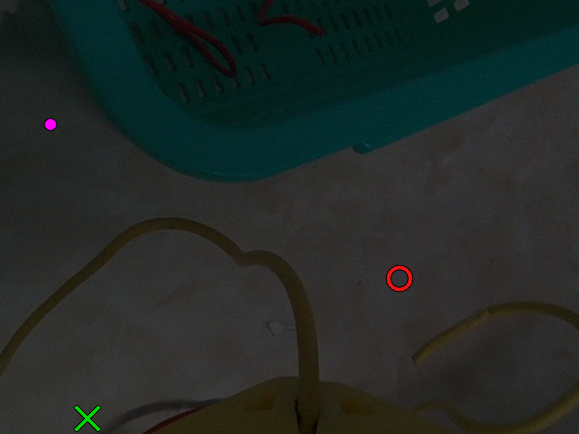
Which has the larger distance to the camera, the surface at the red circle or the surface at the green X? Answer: surface at the red circle
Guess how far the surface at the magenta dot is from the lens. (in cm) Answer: 20.7
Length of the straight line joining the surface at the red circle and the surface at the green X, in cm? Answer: 16.3
